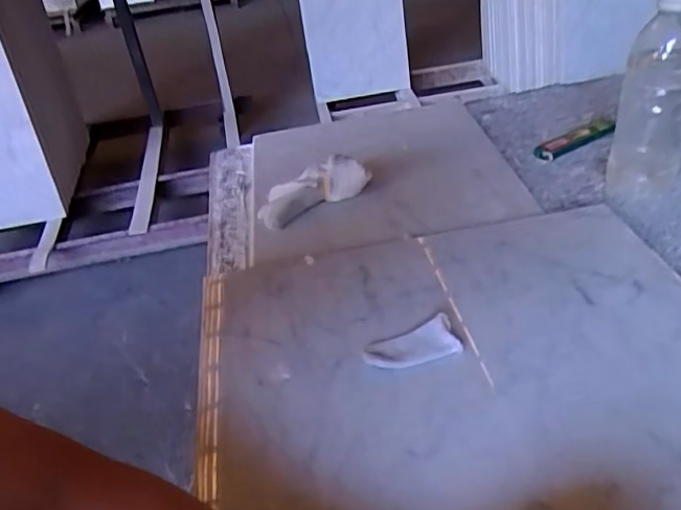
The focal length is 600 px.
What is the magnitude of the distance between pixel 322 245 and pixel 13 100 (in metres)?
1.690

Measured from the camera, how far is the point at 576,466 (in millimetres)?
367

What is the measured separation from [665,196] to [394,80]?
6.798ft

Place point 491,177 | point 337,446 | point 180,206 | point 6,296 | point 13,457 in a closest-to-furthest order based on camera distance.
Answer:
point 13,457
point 337,446
point 491,177
point 6,296
point 180,206

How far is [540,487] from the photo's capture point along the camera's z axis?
1.173 feet

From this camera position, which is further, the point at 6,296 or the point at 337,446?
the point at 6,296

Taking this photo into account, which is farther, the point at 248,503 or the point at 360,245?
the point at 360,245

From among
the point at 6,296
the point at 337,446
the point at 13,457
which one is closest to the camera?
the point at 13,457

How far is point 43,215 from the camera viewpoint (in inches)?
78.86

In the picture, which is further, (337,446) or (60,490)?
(337,446)

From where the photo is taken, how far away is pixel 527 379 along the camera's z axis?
0.422 m

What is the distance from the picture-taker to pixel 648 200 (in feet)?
2.041

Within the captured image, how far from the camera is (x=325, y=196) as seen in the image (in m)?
0.686

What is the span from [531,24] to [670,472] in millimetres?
1962

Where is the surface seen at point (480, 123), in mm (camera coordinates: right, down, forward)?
(194, -182, 842)

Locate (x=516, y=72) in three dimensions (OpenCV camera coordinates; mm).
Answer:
(677, -703, 2351)

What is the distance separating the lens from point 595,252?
53.2 centimetres

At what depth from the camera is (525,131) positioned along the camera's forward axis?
797mm

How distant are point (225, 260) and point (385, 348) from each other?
255 mm

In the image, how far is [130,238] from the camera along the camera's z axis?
6.569ft

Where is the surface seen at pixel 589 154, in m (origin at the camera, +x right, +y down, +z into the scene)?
(0.293, -0.119, 0.718)

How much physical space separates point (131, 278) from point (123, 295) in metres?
0.060

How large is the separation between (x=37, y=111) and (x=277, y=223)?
1.860 meters
